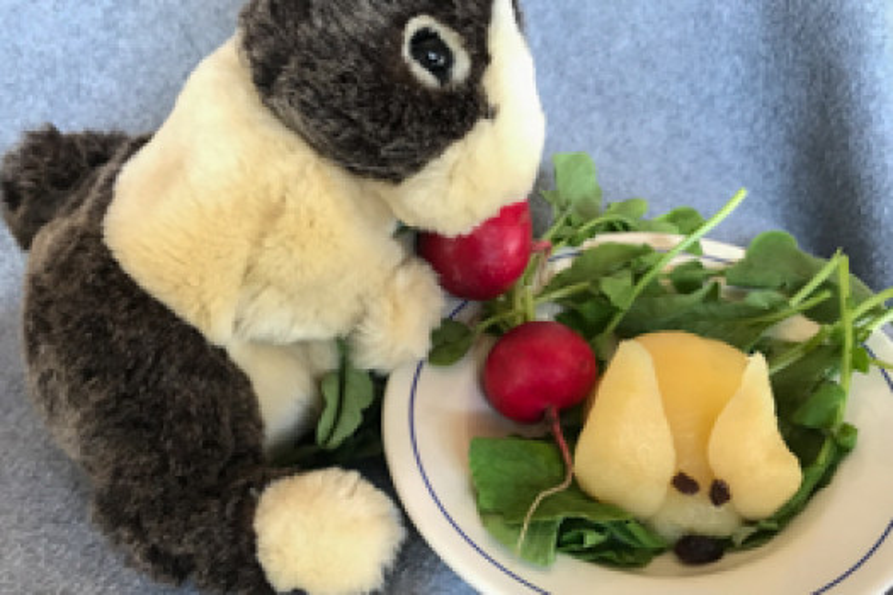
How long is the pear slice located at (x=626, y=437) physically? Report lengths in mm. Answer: 46 mm
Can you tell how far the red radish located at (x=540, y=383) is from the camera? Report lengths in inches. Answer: 15.8 in
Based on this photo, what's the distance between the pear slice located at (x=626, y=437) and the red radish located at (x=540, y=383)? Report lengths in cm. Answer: 3.8 cm
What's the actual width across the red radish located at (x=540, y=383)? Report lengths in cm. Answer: 3.3 cm
